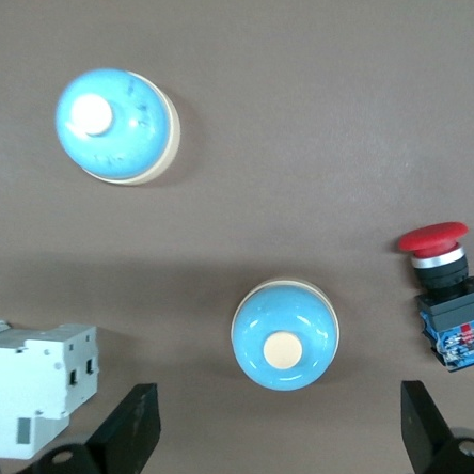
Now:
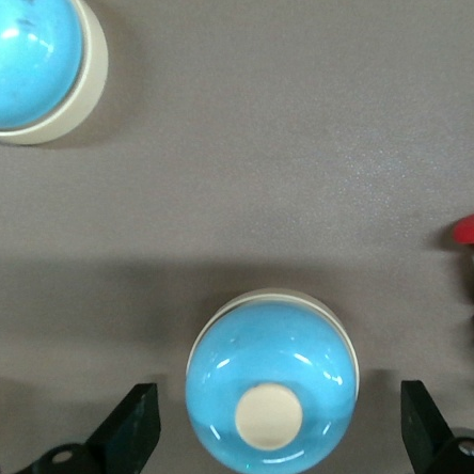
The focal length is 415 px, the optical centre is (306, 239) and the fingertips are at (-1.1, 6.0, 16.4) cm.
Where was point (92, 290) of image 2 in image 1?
[170, 277]
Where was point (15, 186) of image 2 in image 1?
[124, 211]
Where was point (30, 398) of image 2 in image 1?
[131, 345]
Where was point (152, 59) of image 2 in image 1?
[207, 129]
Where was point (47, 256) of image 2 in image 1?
[142, 256]
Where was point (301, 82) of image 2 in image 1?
[304, 144]
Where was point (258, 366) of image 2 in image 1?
[276, 322]
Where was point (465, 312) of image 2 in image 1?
[410, 293]
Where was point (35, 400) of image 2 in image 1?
[135, 347]
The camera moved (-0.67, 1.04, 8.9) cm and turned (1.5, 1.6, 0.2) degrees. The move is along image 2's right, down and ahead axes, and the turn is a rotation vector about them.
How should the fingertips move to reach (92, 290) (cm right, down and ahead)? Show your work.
Same point in image 1: (170, 277)
Lens distortion: small
Without the rotation = (170, 277) rotated by (-1.5, -1.6, -0.2) degrees = (157, 289)
Disparity in x = 157 - 92 = 65 px
Pixels from centre = 157 - 306 = -149 px
Depth = (focal length * move right - pixels from centre * move ahead) / disparity = (415 * (-0.67) - (-149) * 8.9) / 65 = (-278.05 - (-1326.1)) / 65 = 1048.05 / 65 = 16.1 cm
Right of the camera = (x - centre x) * depth / focal length = (92 - 306) * 16.1 / 415 = -8.3 cm
Down from the camera = (y - centre y) * depth / focal length = (290 - 239) * 16.1 / 415 = 2.0 cm
From the fingertips = (right, down, depth) - fingertips = (-8.3, 2.0, 16.1) - (-1.1, 6.0, 16.4) = (-7.2, -4.0, -0.3) cm
Would the fingertips close on that exact spot? no
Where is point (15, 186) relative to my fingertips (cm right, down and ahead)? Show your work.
Same point in image 1: (124, 211)
Lens distortion: small
Without the rotation = (124, 211) rotated by (-1.5, -1.6, -0.2) degrees = (110, 222)
Disparity in x = 110 - 15 = 95 px
Pixels from centre = 110 - 306 = -196 px
Depth = (focal length * move right - pixels from centre * move ahead) / disparity = (415 * (-0.67) - (-196) * 8.9) / 95 = (-278.05 - (-1744.4)) / 95 = 1466.35 / 95 = 15.4 cm
Right of the camera ~ -11.0 cm
Down from the camera ~ -2.0 cm
From the fingertips = (right, down, depth) - fingertips = (-11.0, -2.0, 15.4) - (-1.1, 6.0, 16.4) = (-9.9, -8.0, -1.0) cm
Would the fingertips close on that exact spot? no
